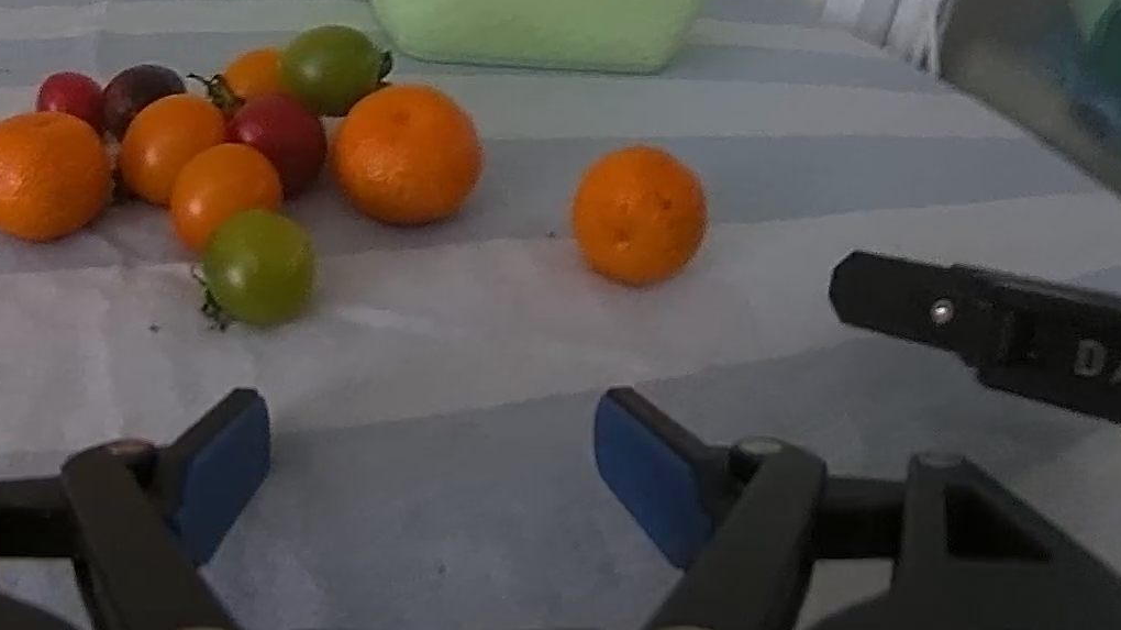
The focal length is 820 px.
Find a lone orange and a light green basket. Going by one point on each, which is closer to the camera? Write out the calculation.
Lone orange: at (637, 214), depth ≈ 21.1 cm
Light green basket: at (533, 11), depth ≈ 34.1 cm
Comparison: 21.1 < 34.1
Answer: lone orange
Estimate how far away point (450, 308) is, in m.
0.207
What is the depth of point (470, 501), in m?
0.157
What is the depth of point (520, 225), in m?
0.244
